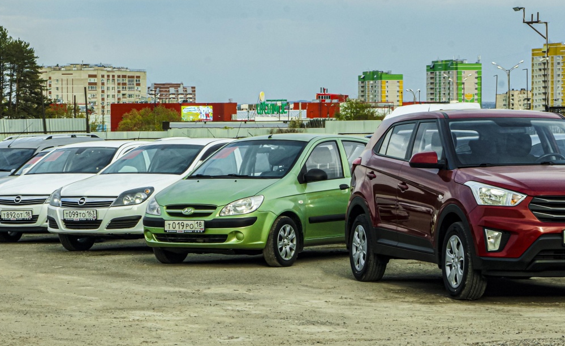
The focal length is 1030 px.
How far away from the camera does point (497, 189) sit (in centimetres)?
870

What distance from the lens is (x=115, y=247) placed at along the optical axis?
15188mm

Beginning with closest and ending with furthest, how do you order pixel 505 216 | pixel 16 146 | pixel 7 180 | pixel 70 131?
pixel 505 216 → pixel 7 180 → pixel 16 146 → pixel 70 131

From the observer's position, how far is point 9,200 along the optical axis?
15.6 meters

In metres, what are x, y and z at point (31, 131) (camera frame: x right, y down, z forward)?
(-15.78, -2.60, 64.04)

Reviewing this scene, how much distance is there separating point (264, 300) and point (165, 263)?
368cm

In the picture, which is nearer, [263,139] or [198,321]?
[198,321]

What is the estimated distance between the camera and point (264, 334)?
7.33 meters

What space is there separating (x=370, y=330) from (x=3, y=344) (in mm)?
2617

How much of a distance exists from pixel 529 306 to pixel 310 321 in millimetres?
2039

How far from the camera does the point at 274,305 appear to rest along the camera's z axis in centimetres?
885

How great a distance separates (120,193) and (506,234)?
6.65m

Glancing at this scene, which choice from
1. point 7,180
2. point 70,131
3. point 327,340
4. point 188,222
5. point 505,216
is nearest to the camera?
point 327,340

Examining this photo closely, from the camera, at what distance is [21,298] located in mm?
9487

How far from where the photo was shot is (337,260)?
42.6ft

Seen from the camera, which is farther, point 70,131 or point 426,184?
point 70,131

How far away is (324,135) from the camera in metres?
13.5

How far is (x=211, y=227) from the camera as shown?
11.8m

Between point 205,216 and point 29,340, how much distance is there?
4.85 m

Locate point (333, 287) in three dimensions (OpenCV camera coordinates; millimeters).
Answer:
(509, 1136, 10177)

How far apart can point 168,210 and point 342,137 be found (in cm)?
276

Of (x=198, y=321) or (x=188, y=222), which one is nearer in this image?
(x=198, y=321)

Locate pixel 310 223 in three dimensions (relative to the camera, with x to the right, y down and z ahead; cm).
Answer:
(34, 61, 1248)
